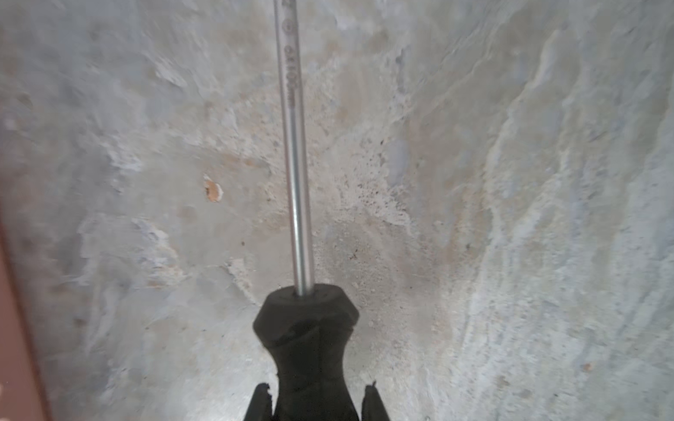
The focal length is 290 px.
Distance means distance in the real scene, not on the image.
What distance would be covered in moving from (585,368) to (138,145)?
0.229 m

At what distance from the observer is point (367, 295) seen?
0.436 feet

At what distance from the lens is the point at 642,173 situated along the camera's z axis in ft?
0.450

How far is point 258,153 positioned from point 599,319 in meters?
0.176

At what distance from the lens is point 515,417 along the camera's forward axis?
0.442ft

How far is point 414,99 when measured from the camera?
0.134 meters

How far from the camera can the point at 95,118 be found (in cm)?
12.9

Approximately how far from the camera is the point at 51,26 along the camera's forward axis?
0.424ft

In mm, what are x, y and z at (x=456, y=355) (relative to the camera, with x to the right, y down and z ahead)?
(57, 64, 134)

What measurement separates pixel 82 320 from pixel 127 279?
0.026 meters

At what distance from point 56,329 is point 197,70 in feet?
0.408

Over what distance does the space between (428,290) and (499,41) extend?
0.110 metres

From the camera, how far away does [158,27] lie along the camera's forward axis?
13.1cm

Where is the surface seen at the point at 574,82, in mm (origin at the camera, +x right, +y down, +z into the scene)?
(109, -54, 136)

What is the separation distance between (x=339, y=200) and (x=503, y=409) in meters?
0.123

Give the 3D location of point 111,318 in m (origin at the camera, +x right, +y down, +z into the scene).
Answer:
(-0.101, 0.045, 0.128)

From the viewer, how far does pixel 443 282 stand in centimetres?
13.4

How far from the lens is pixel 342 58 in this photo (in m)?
0.133
